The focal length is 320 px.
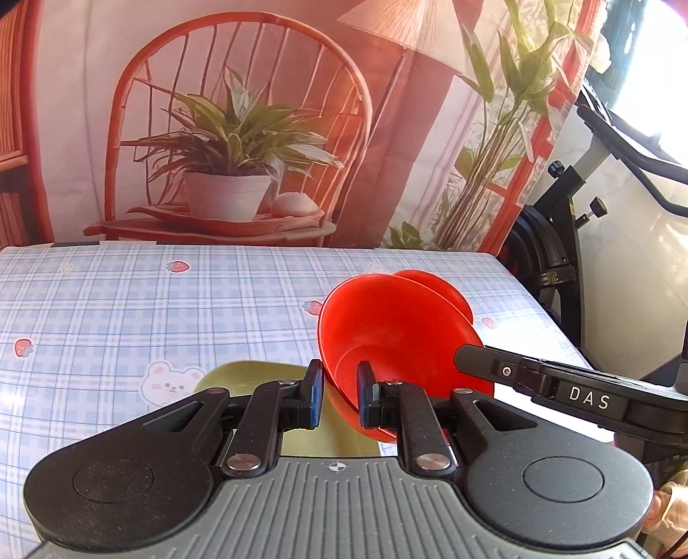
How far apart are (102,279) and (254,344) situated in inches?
8.53

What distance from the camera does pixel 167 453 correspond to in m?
0.057

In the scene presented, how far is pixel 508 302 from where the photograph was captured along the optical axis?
525mm

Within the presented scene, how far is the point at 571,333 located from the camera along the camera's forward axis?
2.336 feet

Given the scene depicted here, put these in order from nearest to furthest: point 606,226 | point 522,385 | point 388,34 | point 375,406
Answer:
point 375,406 → point 522,385 → point 388,34 → point 606,226

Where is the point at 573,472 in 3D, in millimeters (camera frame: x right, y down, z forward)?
(50, 38, 46)

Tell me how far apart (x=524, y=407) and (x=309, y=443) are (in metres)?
0.290

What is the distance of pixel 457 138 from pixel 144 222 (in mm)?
592

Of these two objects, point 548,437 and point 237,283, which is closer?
point 548,437

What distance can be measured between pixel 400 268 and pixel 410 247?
9.18 inches

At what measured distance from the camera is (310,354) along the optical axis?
0.338m

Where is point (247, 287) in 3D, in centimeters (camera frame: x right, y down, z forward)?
(-11.1, -0.3, 38.7)

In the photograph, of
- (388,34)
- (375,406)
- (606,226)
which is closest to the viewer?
(375,406)

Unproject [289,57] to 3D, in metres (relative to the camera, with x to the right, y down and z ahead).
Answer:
(-0.067, -0.322, 0.357)

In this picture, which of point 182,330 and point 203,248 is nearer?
point 182,330

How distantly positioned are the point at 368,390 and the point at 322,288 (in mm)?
318

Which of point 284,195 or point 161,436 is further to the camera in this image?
point 284,195

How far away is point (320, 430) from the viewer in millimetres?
264

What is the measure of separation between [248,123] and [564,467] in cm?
49.6

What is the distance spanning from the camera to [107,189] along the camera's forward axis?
0.396 metres

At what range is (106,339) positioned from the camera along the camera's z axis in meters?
0.268

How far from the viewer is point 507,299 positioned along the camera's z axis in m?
0.533

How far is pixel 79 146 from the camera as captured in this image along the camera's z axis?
32.4cm
